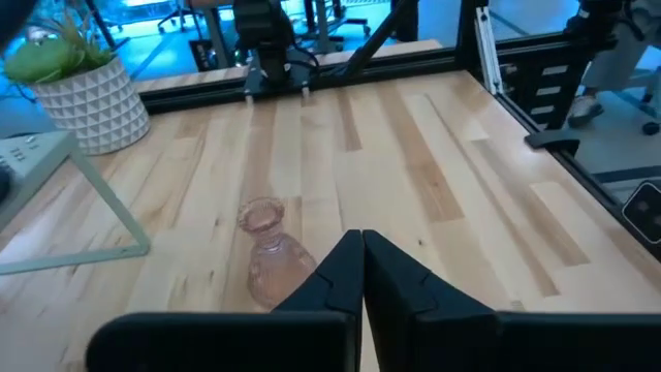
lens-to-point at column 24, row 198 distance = 9.2 inches
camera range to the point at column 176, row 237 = 15.4 inches
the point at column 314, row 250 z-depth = 13.9 inches
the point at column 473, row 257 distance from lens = 12.7 inches
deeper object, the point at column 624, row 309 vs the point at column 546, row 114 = The point at column 546, row 114
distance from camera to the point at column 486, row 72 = 22.4 inches
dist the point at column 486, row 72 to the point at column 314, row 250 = 17.5 inches
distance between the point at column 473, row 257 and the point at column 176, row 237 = 12.9 inches
